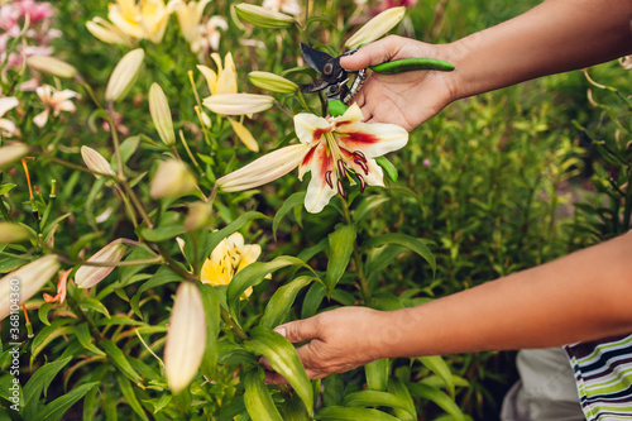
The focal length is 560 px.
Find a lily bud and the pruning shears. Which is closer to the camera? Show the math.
Lily bud: pixel (185, 338), depth ≈ 47.3 cm
Pruning shears: pixel (341, 76), depth ≈ 73.3 cm
Depths: 47.3 < 73.3
Closer to the camera: lily bud
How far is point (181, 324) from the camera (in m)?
0.48
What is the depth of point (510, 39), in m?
0.79
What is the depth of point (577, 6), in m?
0.74
